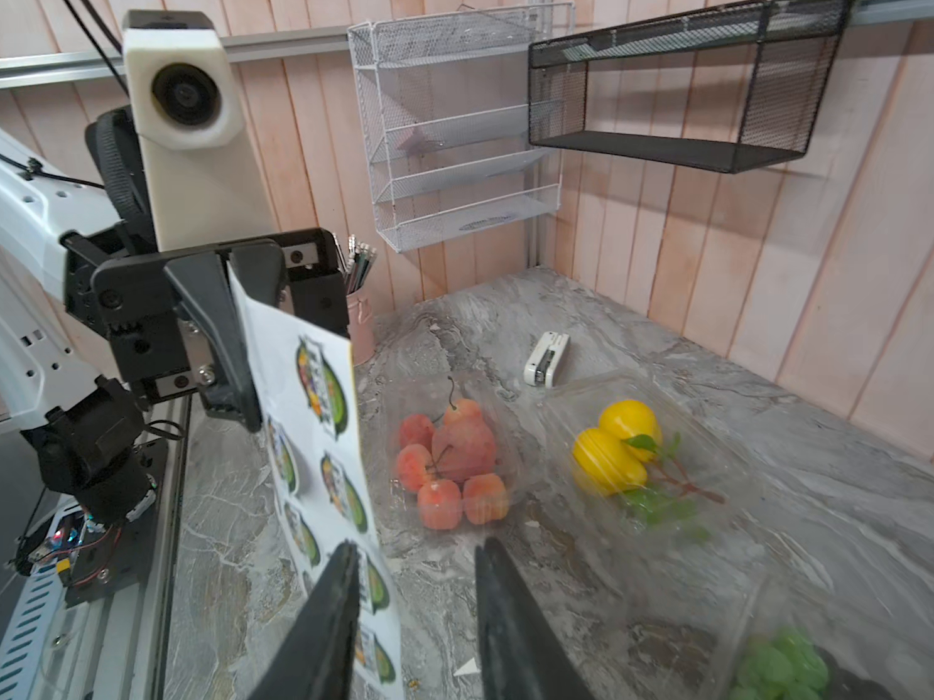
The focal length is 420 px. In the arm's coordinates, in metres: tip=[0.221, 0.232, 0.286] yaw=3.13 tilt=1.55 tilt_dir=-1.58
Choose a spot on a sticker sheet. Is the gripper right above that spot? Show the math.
Sticker sheet: pixel (305, 365)
Going straight down, the gripper lands: below the image
Gap right in the image ~ -0.023 m
Gap up in the image ~ 0.021 m
Image right, in the arm's axes = (cos(yaw), sin(yaw)) = (cos(3.13), sin(3.13)) = (-1.000, 0.012)
Image up, in the arm's axes = (-sin(yaw), cos(yaw)) = (-0.012, -1.000)
Move = gap right * image right + gap up * image up = -0.023 * (-1.000, 0.012) + 0.021 * (-0.012, -1.000) = (0.023, -0.021) m
Target = tip + move = (0.221, 0.232) + (0.023, -0.021) = (0.244, 0.211) m
Distance to move = sqrt(0.023**2 + (-0.021)**2) = 0.031 m
Lined up (within 0.02 m)? 0.031 >= 0.02, so no
